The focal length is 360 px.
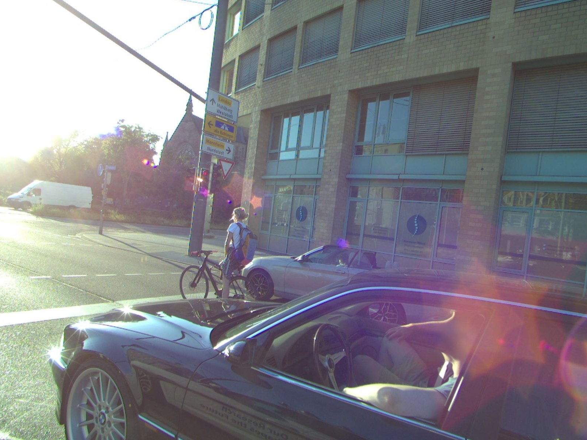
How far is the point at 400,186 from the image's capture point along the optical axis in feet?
44.2

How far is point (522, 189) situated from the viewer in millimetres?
11217

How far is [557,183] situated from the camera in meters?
10.8

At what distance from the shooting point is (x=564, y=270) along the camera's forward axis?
34.6 feet

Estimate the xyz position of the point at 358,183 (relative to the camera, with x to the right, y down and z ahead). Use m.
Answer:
(2.61, -1.39, 14.67)

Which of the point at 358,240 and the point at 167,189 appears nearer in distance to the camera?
the point at 358,240

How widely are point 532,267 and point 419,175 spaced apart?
4.35 metres

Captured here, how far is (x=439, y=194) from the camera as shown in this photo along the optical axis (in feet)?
47.9

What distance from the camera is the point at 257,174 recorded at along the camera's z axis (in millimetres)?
18525

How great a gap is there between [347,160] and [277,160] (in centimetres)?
567

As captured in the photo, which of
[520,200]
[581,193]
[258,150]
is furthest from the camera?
[258,150]

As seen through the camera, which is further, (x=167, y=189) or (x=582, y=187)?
(x=167, y=189)

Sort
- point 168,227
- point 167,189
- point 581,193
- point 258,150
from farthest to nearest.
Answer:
point 167,189 > point 168,227 > point 258,150 > point 581,193

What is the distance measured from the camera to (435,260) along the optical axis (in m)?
12.5

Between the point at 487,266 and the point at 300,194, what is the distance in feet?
35.3

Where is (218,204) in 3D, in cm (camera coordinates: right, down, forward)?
(-1593, -317, 7625)

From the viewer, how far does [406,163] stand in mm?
13413

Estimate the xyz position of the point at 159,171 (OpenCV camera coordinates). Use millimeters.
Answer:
(-22638, -7970, 60717)

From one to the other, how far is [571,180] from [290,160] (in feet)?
35.3

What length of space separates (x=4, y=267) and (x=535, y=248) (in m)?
13.6

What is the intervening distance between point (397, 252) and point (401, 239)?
485 millimetres

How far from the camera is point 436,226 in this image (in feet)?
41.2
